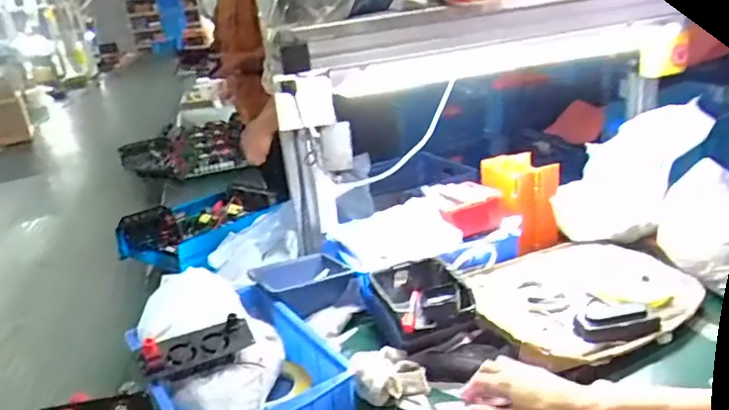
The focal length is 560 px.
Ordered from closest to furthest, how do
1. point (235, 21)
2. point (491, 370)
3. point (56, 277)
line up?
point (491, 370), point (56, 277), point (235, 21)

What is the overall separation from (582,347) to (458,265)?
218 millimetres

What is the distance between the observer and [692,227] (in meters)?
0.881

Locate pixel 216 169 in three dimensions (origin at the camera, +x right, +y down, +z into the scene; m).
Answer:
(-0.454, -0.108, 1.720)

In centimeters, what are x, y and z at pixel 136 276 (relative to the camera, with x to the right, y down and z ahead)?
(-45.5, 14.3, 111.8)

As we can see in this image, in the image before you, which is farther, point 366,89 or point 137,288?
point 137,288

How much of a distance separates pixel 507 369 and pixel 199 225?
0.743m

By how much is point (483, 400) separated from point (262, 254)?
0.488m

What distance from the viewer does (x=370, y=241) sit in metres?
1.025

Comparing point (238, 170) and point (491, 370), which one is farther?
point (238, 170)

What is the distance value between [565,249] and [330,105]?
44.5 cm

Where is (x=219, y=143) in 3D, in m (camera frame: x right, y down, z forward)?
(-0.505, -0.215, 1.951)

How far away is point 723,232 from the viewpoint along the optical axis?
86.0 centimetres

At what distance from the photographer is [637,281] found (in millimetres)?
815

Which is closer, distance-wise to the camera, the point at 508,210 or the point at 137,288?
the point at 508,210

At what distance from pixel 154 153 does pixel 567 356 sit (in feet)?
5.440

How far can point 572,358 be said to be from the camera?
26.76 inches

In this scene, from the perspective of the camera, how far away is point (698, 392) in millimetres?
510

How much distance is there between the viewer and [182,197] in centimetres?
175.3

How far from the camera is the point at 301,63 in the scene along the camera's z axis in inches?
29.54

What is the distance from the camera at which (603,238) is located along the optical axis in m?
0.918

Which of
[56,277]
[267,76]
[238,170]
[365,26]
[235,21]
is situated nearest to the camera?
[365,26]

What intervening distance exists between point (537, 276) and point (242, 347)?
447 millimetres
